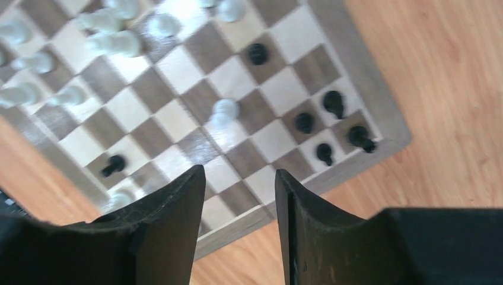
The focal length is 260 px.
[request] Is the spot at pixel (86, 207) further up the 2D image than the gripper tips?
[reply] no
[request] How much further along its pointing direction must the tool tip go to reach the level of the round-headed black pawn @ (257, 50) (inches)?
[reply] 3.6
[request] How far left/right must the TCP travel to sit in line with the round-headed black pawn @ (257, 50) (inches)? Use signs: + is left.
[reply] -0.5
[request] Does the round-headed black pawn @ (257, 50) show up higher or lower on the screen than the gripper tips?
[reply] higher
